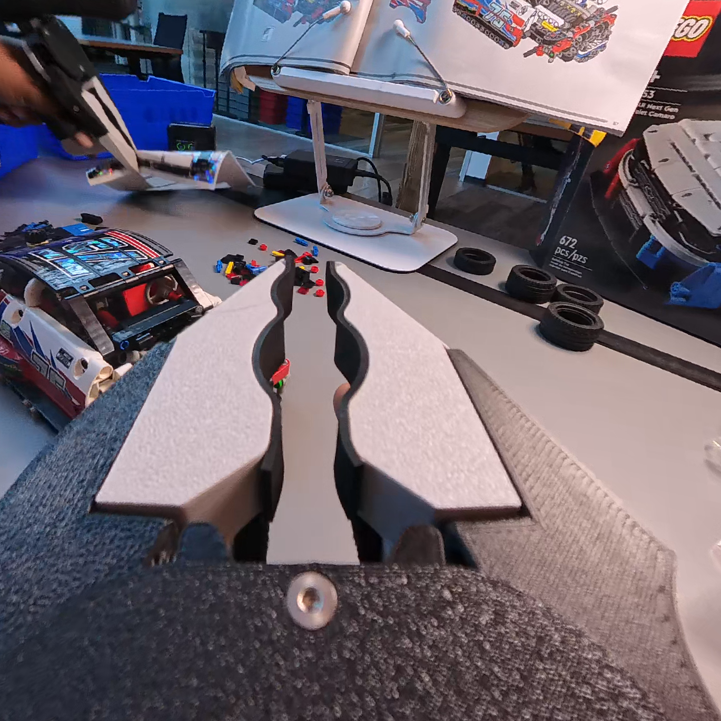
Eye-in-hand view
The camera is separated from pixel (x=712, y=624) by 21.3cm.
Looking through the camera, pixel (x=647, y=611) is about 6.2cm away.
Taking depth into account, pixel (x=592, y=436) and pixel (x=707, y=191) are 25.4cm apart.
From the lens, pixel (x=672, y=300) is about 42.5cm away.
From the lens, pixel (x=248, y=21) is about 41.5cm away.
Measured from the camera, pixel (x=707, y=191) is 37.5cm away.
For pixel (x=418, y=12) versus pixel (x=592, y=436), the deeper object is pixel (x=418, y=12).
